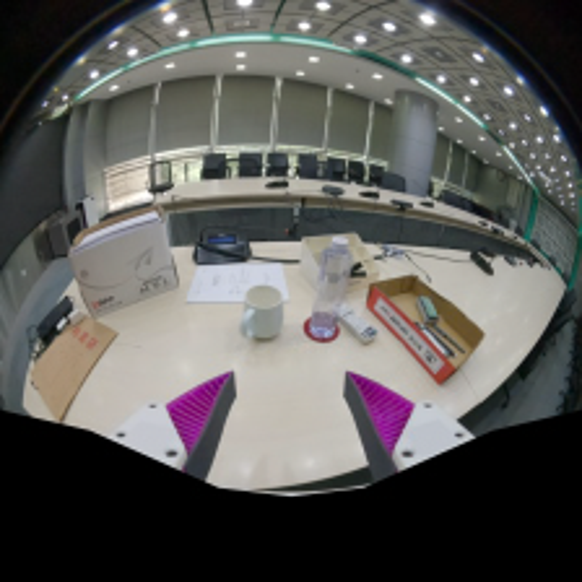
The depth of the spot at pixel 268,362 is 46 centimetres.
The spot at pixel 393,235 lies at a distance from the spot at pixel 268,362 of about 231 centimetres.
The distance of the spot at pixel 235,144 from the spot at pixel 164,159 is about 161 centimetres.
From the spot at pixel 159,188 to the spot at pixel 294,105 it is 358 centimetres.
Measured from the camera, the spot at pixel 294,105 is 400 centimetres away.
